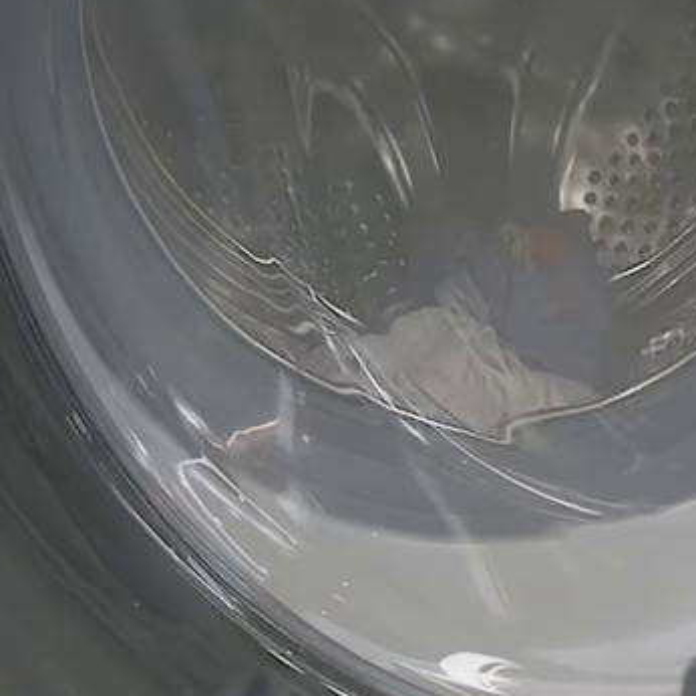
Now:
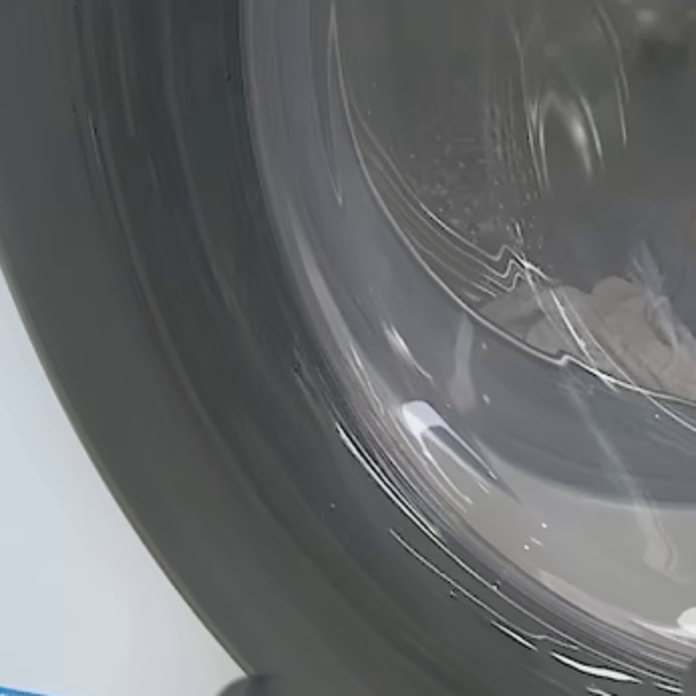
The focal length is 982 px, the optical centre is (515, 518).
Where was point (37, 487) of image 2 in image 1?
out of view
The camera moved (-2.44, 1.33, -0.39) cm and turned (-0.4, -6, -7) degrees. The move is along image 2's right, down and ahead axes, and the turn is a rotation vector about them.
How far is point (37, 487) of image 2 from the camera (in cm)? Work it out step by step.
In image 1: out of view, so can't triangulate
Depth by eye ≈ 39.6 cm
